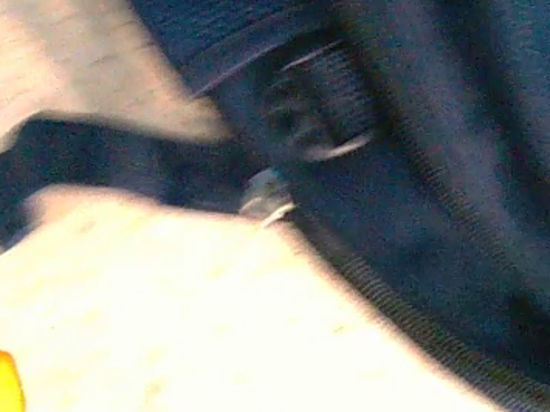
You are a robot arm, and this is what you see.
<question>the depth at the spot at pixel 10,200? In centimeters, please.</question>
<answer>~18.8 cm</answer>
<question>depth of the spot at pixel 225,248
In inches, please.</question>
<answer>~7.9 in</answer>
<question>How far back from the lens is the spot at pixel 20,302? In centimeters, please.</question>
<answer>~19.1 cm</answer>
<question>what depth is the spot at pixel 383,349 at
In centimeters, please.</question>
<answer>~20.7 cm</answer>
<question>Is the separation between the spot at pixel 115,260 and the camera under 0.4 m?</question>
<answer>Yes</answer>
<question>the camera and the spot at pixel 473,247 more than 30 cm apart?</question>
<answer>No</answer>
